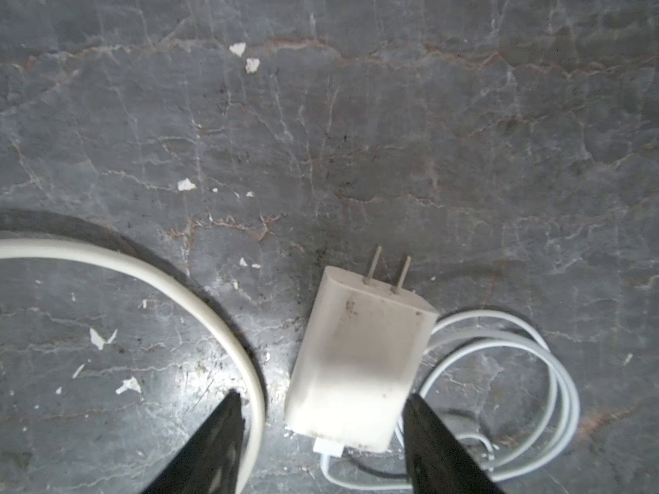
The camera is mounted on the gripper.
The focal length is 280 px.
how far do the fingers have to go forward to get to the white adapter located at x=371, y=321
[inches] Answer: 0.7
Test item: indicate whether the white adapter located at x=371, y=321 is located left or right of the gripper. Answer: right
